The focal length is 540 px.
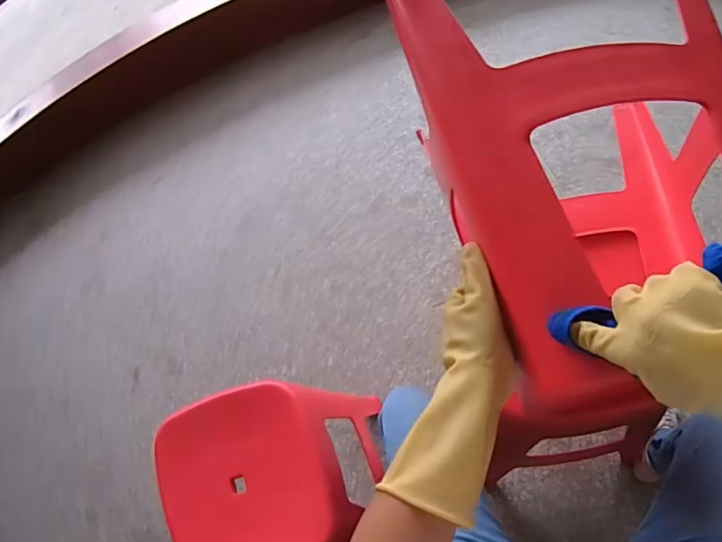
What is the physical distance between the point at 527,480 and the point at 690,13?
978 mm

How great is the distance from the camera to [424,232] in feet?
4.637

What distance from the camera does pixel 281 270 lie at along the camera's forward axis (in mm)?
1426

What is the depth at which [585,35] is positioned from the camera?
164.2 cm

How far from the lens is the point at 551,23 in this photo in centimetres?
172.9

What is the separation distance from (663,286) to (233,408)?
63.2cm

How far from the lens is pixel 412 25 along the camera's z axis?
0.507 m

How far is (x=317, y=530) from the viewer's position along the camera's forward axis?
0.700m

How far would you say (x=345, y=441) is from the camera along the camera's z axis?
4.049 ft

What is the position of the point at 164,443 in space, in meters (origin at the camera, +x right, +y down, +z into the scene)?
(-0.329, 0.261, 0.791)

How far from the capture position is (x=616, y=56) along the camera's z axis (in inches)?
17.01

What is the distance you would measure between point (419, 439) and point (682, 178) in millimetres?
552

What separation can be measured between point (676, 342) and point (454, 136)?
0.905 feet

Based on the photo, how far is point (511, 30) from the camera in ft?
5.760

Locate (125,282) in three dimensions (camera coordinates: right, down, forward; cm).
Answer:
(-75.2, 1.9, 157.0)

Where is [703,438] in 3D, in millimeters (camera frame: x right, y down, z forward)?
(477, 237, 615)

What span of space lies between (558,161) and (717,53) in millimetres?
946
